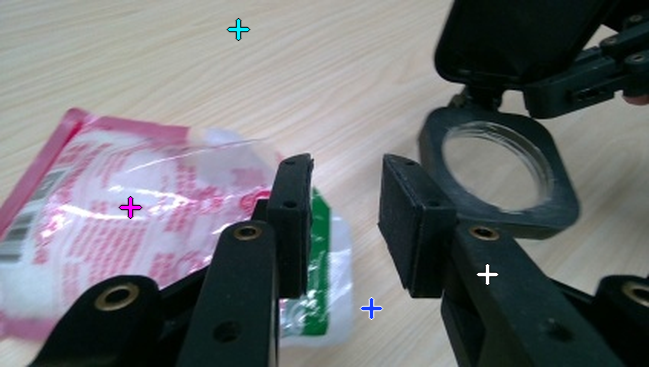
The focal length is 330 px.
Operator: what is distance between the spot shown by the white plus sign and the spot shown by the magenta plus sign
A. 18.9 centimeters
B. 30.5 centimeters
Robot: A
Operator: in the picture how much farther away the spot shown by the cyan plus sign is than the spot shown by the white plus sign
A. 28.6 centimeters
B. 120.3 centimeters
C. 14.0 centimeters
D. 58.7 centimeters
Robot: A
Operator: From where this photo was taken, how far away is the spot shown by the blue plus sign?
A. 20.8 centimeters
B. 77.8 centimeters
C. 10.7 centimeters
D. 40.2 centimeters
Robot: A
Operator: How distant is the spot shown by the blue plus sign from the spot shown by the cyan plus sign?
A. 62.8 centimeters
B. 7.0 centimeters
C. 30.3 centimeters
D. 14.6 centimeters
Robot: C
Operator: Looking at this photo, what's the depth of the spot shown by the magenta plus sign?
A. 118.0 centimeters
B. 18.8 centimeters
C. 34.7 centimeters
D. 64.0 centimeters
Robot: B
